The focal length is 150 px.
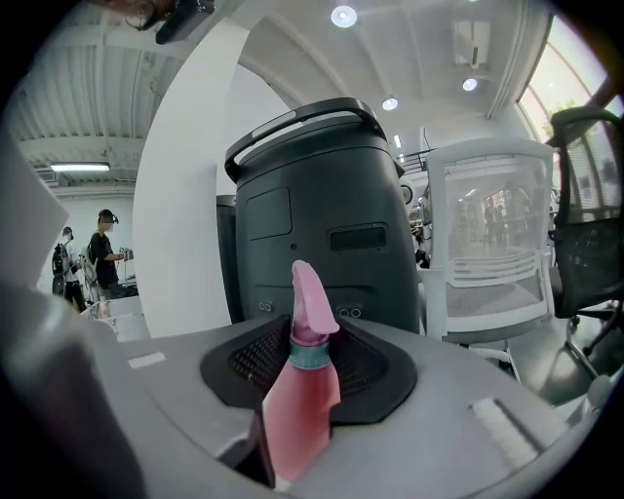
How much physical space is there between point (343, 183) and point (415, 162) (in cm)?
584.4

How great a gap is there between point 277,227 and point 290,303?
0.194 metres

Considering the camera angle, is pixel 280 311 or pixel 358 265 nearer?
pixel 358 265

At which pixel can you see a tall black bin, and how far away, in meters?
(312, 215), 0.326 meters

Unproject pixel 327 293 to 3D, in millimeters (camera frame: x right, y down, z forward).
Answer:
(31, 109, 316)

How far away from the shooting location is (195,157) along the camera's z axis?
339mm

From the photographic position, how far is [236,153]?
34.8 centimetres

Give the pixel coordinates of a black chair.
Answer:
(585, 225)

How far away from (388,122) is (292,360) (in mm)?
6313

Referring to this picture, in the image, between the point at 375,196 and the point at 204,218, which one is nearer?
the point at 375,196

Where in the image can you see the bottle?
(300, 401)

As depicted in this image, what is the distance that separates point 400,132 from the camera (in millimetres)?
3992

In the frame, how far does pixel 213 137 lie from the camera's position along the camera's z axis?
1.243ft

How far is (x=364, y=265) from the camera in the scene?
0.294 meters

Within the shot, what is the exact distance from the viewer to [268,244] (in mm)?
372

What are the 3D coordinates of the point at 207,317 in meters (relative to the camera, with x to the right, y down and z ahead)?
(-0.306, 0.210, 0.346)

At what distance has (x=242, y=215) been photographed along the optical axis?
0.424m

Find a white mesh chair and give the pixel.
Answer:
(487, 235)

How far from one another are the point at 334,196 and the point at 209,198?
0.373m

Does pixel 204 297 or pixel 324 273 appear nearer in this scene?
pixel 324 273

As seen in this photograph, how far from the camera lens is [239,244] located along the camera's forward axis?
1.440 feet
